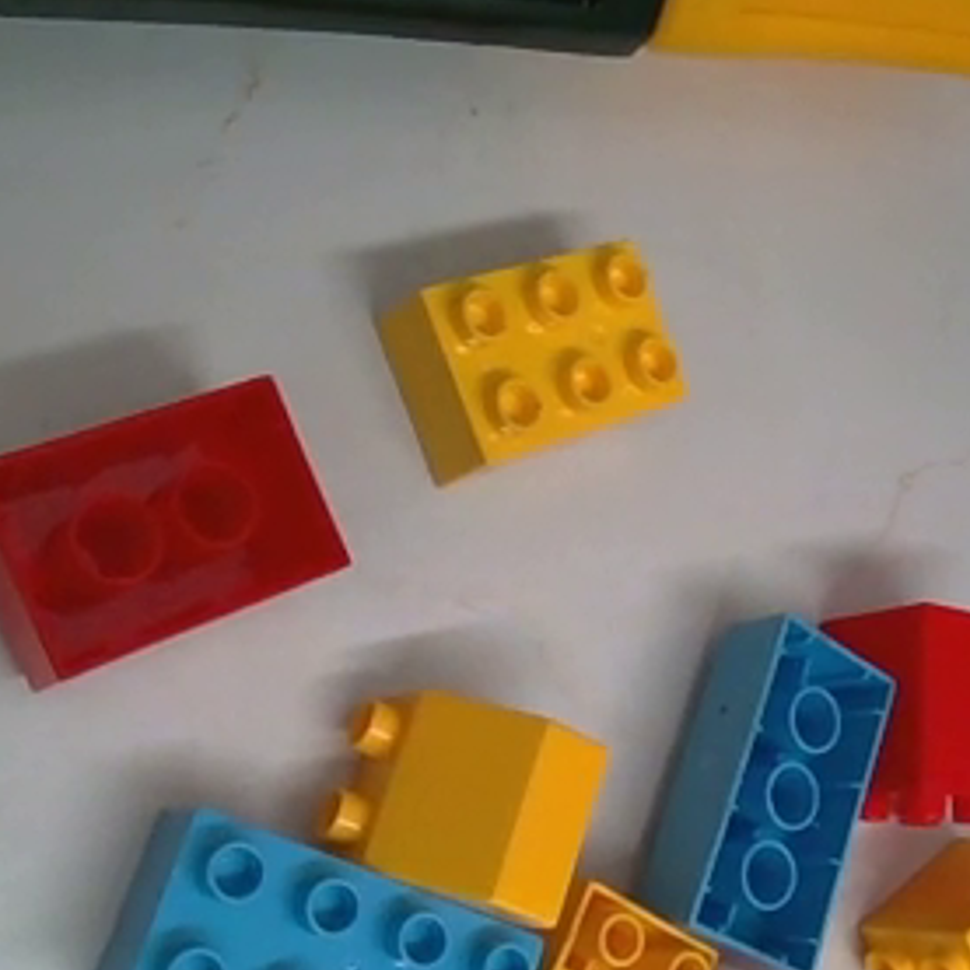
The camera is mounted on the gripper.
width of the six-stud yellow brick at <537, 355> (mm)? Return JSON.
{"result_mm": 31}

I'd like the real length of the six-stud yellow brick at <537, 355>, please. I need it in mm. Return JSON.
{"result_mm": 50}

